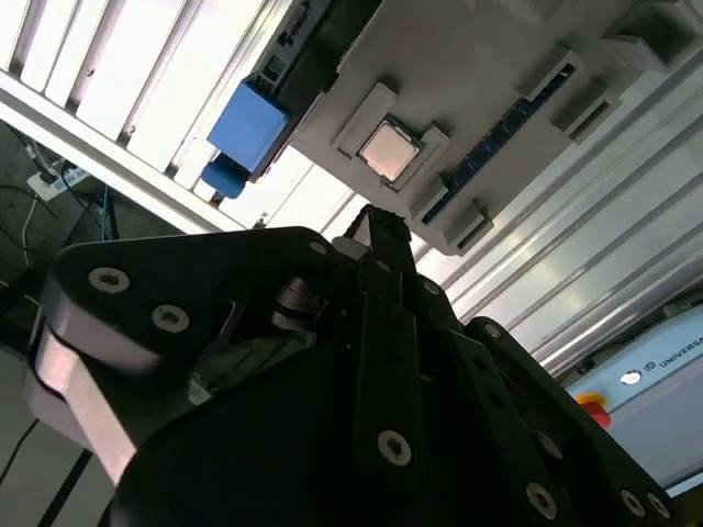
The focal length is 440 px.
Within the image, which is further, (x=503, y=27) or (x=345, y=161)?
(x=345, y=161)

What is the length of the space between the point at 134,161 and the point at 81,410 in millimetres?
306

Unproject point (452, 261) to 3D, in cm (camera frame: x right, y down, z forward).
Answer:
(8.8, 0.0, 37.5)

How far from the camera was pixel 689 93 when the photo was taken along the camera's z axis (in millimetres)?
298

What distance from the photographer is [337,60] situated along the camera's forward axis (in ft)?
0.494

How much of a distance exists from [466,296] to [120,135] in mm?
313

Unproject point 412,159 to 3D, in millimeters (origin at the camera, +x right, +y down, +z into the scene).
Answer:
(45, -72, 310)

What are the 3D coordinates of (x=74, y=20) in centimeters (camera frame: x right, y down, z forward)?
(-18.2, -16.0, 28.5)

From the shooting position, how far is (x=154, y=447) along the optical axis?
0.186 ft

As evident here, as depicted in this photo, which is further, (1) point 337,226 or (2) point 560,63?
(1) point 337,226

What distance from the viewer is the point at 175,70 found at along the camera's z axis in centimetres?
30.0

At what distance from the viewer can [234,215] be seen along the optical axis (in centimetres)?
35.6

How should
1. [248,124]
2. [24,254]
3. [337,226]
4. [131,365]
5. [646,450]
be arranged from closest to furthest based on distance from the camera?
[131,365] → [248,124] → [337,226] → [646,450] → [24,254]

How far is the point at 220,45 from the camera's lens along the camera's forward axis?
29.0 cm

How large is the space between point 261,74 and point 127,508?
14.0cm

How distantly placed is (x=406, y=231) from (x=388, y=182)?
0.168 metres

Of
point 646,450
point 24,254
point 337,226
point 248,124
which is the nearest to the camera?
point 248,124

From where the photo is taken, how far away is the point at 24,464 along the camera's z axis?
44.12 inches

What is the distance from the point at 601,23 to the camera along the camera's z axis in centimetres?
26.7

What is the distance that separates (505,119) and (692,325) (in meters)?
0.242

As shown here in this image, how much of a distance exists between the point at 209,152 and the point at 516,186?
0.766ft

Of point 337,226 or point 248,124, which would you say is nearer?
point 248,124

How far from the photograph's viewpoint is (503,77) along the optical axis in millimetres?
287
